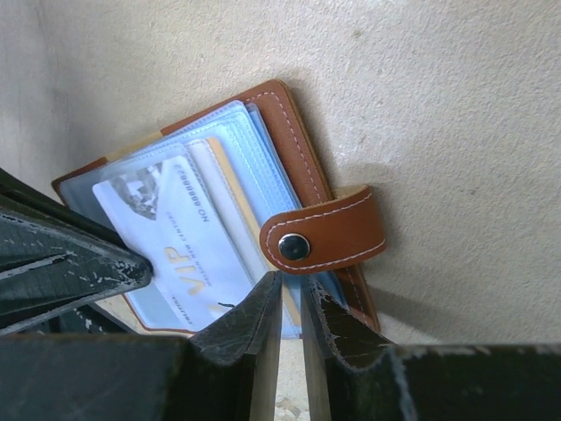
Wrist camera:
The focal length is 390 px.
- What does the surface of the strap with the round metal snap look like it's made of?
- brown leather or imitation leather
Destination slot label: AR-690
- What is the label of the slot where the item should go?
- AR-690
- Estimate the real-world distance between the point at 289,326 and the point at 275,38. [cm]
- My estimate is 11.0 cm.
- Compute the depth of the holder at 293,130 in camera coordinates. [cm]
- Depth: 12.6 cm.
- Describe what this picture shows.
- A brown card holder with clear plastic sleeves and a snap strap lies open on a pale speckled surface, with dark gripper parts at the left and bottom of the view.
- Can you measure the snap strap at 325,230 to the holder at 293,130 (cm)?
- approx 3.4 cm
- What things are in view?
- card holder, plastic sleeves, cards, snap strap, black gripper parts, pale surface
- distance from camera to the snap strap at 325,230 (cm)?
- Around 11.7 cm.
